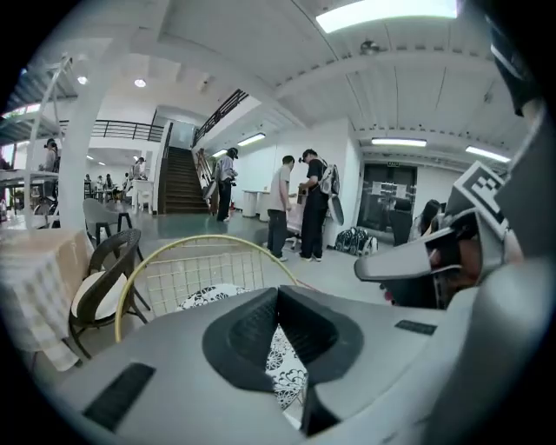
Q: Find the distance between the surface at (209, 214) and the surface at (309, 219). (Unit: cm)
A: 261.6
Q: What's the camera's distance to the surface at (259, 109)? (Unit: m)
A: 2.060
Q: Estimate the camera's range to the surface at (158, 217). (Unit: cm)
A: 217.0
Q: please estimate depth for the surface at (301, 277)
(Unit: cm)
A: 145.0
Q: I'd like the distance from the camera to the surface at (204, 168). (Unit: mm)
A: 3891
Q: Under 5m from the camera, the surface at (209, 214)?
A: yep
